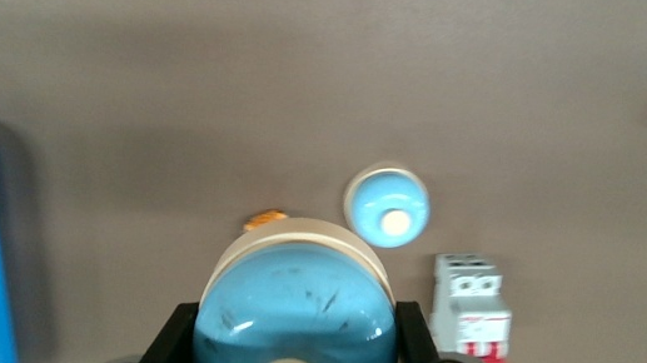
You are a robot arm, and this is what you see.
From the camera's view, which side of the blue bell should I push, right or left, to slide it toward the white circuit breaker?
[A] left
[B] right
A
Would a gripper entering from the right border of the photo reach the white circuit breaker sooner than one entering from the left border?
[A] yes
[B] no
A
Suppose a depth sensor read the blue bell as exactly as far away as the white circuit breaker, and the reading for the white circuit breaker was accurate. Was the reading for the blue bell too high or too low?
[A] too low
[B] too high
B
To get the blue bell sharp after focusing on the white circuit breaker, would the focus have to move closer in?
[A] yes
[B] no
A
